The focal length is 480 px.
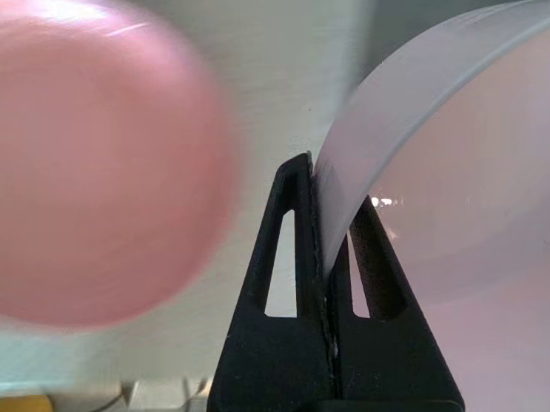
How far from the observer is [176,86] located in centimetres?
28.3

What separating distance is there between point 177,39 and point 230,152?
0.260ft

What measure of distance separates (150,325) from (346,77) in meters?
0.229

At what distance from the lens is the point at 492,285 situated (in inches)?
7.38

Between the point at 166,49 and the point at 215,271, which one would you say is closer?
the point at 166,49

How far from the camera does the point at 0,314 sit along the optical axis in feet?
0.979

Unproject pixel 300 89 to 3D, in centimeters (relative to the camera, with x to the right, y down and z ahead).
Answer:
(1.6, -7.5, 31.0)

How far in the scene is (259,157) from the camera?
328mm

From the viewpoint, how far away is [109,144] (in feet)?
0.938

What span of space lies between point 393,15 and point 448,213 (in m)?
0.418

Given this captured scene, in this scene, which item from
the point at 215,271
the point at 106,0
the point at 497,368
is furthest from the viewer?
the point at 215,271

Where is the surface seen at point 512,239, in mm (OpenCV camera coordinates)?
(90, 13, 185)

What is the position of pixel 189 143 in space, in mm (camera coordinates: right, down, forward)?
(-53, -39, 299)

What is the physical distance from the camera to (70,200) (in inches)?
11.47

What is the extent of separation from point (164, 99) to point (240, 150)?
0.203 ft

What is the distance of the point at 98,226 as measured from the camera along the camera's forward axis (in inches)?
11.90

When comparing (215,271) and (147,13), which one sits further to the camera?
(215,271)

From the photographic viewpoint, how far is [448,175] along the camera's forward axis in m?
0.171

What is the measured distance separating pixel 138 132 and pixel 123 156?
18 millimetres

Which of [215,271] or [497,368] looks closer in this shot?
[497,368]

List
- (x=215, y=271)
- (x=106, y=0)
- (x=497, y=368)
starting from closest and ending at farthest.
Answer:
(x=497, y=368) < (x=106, y=0) < (x=215, y=271)

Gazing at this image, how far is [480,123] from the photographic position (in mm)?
160

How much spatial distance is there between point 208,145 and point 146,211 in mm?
58
